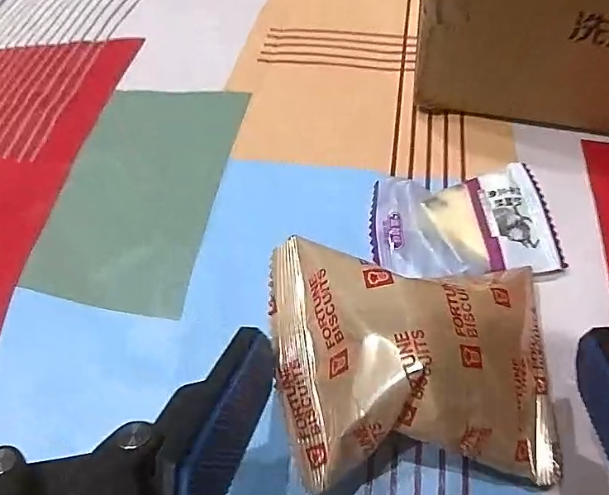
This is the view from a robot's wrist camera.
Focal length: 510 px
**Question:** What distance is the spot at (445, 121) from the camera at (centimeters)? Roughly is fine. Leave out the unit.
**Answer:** 20

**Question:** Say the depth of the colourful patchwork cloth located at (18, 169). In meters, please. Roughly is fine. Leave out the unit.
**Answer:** 0.21

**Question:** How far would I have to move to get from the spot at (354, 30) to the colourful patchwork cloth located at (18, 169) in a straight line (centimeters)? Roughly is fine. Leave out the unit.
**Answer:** 18

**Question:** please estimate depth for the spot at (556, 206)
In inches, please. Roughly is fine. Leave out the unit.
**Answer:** 7

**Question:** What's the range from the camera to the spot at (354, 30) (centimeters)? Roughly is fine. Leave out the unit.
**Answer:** 24

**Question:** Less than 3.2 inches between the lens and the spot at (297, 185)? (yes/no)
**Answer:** No

